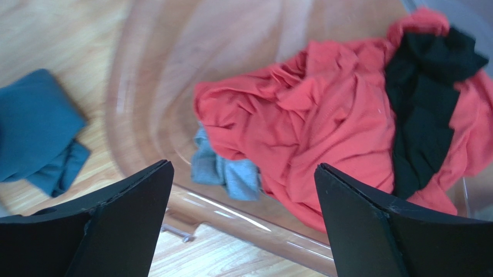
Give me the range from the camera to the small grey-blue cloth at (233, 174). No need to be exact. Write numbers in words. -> Twenty-six centimetres.
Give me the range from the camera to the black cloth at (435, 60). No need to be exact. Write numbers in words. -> Twenty-three centimetres.
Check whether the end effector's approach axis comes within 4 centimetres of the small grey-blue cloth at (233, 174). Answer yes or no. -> No.
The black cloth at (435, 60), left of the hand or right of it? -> Right.
